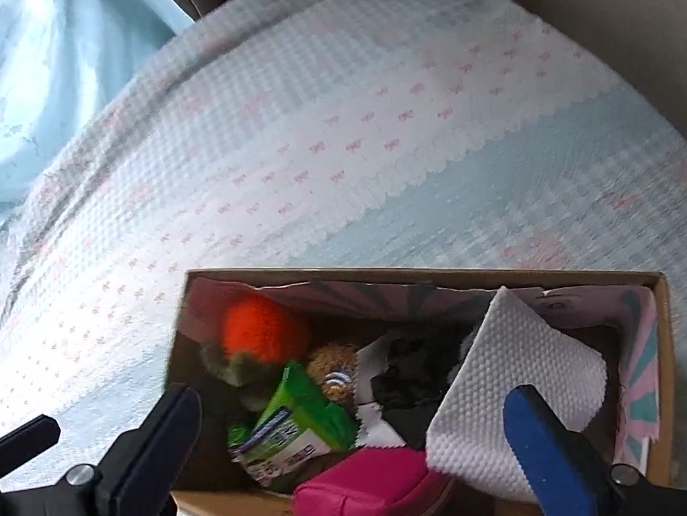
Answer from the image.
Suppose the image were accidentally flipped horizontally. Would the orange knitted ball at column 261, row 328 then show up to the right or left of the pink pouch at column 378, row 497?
Right

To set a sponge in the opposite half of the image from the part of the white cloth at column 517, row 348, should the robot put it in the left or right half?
Left

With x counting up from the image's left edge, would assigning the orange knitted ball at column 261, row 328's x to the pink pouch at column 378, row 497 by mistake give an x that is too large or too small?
Too small

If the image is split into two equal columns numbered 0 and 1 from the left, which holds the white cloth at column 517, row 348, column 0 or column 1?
Column 1

